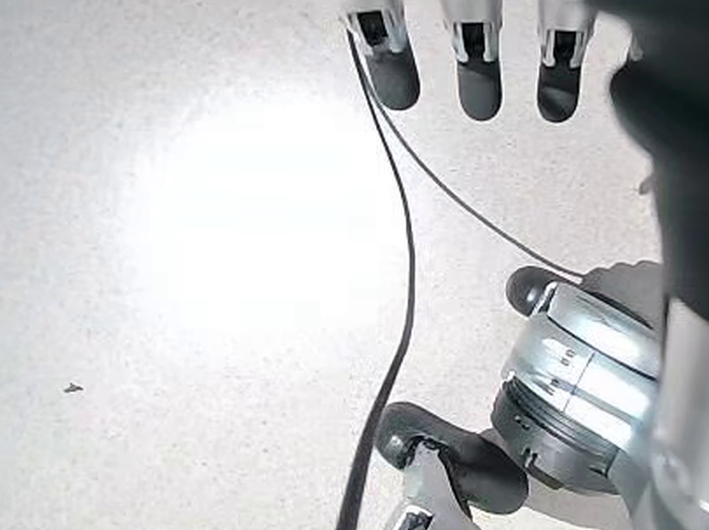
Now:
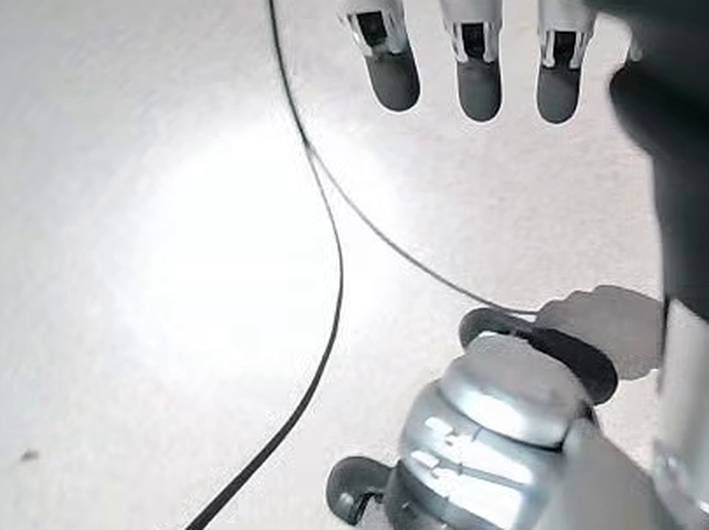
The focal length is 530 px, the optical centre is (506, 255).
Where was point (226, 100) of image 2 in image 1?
[292, 47]
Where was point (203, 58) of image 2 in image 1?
[271, 3]
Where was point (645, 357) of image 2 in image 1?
hidden
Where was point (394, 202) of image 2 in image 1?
[450, 159]
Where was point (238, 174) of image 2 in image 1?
[300, 121]
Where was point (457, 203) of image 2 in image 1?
[512, 164]
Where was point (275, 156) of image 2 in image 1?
[337, 106]
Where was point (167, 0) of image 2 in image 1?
out of view
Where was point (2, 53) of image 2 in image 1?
out of view
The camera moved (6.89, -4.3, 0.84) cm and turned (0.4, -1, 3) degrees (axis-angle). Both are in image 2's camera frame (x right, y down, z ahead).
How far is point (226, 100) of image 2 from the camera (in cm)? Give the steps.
Same point in image 1: (292, 47)
Lens distortion: small
With the camera's turn undone = (292, 47) rotated by (-0.4, 1, -3) degrees = (293, 64)
Parallax in x = 293 - 226 = 67 px
Pixels from centre = 293 - 506 = -213 px
Depth = (focal length * move right - pixels from centre * move ahead) / parallax = (530 * 6.89 - (-213) * 0.84) / 67 = (3651.7 - (-178.92)) / 67 = 3830.62 / 67 = 57.2 cm
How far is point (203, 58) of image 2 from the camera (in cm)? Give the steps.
Same point in image 1: (271, 3)
Lens distortion: small
With the camera's turn undone = (271, 3) rotated by (-0.4, 1, -3) degrees = (270, 22)
Parallax in x = 270 - 203 = 67 px
Pixels from centre = 270 - 506 = -236 px
Depth = (focal length * move right - pixels from centre * move ahead) / parallax = (530 * 6.89 - (-236) * 0.84) / 67 = (3651.7 - (-198.24)) / 67 = 3849.94 / 67 = 57.5 cm
